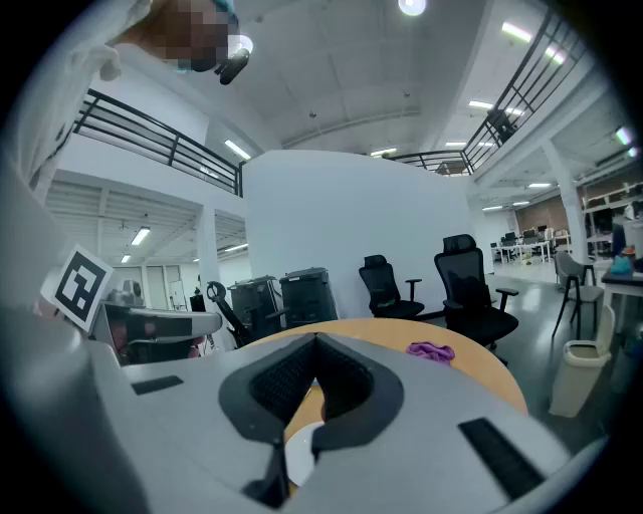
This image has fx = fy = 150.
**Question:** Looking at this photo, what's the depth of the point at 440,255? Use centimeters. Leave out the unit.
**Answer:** 126.3

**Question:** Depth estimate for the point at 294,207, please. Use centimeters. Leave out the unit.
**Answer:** 258.3

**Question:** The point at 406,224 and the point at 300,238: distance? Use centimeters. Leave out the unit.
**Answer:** 176.9

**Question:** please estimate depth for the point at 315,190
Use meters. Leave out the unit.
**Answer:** 2.543

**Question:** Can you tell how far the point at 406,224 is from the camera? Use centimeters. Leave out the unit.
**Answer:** 224.4

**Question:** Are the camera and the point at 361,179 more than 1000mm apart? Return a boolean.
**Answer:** True

